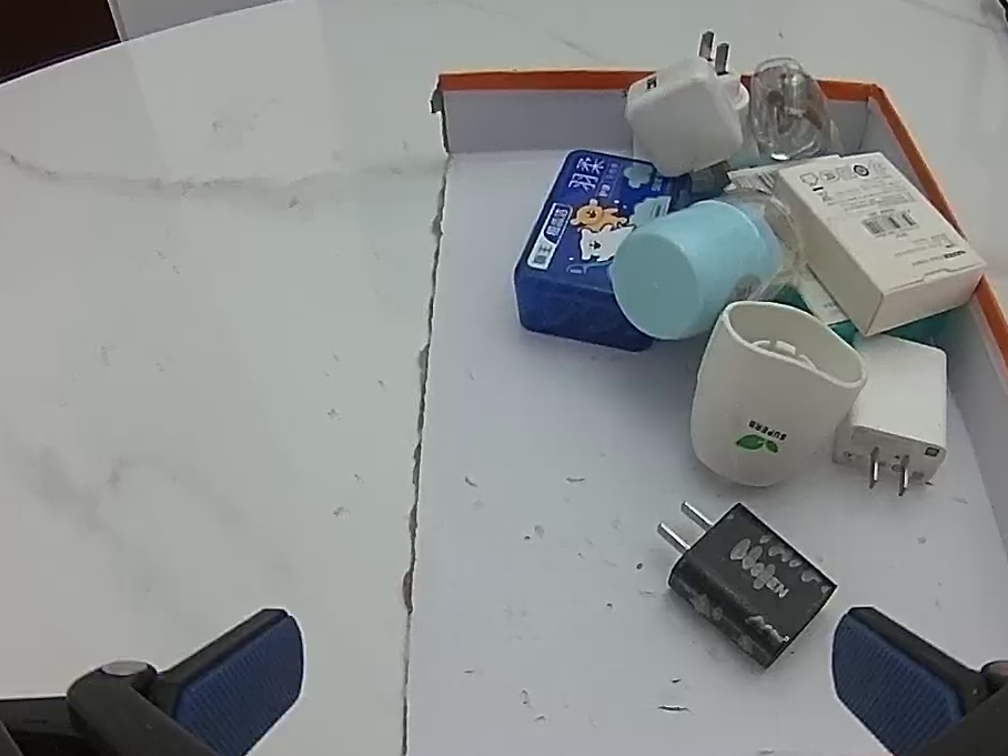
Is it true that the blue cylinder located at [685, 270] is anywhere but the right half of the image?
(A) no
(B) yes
A
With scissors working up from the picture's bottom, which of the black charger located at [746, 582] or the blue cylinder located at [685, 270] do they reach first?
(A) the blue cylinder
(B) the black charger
B
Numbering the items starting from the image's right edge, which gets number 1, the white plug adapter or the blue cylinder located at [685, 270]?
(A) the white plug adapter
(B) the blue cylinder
A
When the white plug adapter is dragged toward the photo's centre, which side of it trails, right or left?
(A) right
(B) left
A
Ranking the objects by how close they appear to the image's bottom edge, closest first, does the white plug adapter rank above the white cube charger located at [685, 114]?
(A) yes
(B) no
A
